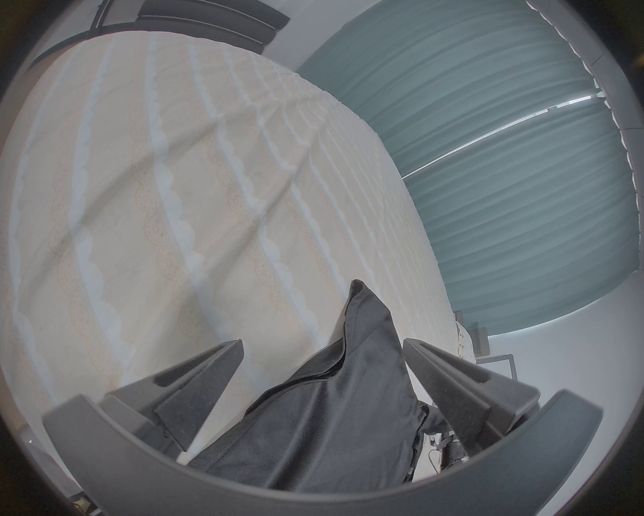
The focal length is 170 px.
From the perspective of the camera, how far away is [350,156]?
1.356ft

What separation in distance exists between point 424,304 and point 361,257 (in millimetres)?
385

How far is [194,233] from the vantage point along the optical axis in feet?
0.387

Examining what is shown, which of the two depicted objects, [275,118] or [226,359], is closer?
[226,359]

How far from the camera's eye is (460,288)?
1.261 m

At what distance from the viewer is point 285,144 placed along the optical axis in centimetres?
22.9

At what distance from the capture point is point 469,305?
1261 mm

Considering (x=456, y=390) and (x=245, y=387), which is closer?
(x=456, y=390)

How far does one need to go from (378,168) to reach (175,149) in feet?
2.107

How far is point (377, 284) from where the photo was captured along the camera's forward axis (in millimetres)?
303

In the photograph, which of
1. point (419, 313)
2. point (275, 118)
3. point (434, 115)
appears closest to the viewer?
point (275, 118)

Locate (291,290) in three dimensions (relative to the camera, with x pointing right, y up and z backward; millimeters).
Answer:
(-30, -33, -172)

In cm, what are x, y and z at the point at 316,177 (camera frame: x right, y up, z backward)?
(-0.9, 12.9, -26.3)

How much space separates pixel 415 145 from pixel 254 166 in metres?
1.432

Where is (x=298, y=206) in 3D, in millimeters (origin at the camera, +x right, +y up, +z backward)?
(-30, 65, -213)

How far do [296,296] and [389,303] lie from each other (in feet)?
0.718

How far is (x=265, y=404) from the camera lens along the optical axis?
110mm

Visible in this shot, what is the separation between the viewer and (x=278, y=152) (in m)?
0.214

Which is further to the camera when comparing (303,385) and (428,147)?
(428,147)

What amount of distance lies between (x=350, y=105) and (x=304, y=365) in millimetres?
1815

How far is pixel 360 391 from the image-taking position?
0.188 metres

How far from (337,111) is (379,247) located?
21.01 inches

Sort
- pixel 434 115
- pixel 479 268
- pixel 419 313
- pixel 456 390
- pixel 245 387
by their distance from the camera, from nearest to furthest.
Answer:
pixel 456 390 → pixel 245 387 → pixel 419 313 → pixel 434 115 → pixel 479 268
